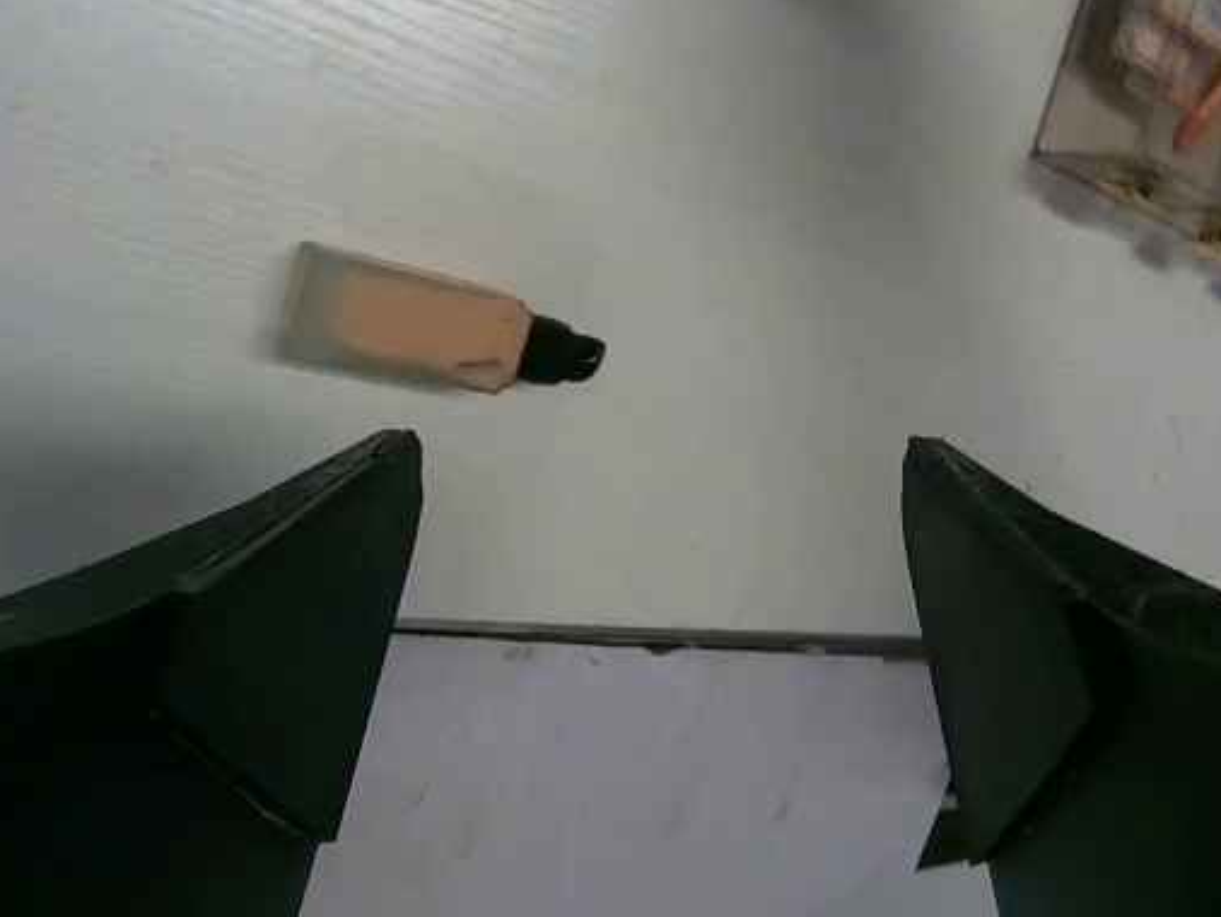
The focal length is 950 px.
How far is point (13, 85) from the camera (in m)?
0.246
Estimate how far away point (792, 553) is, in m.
0.427
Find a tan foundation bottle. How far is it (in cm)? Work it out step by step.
Pixel: (363, 314)
Endpoints: (287, 297), (592, 373)
Size in pixels = sqrt((592 - 287)^2 + (373 - 297)^2) = 314 px
Actual size: about 10.0 cm
Depth = focal length * actual size / size in pixels = 950 * 10.0 / 314 = 30.3 cm
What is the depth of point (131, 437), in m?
0.279
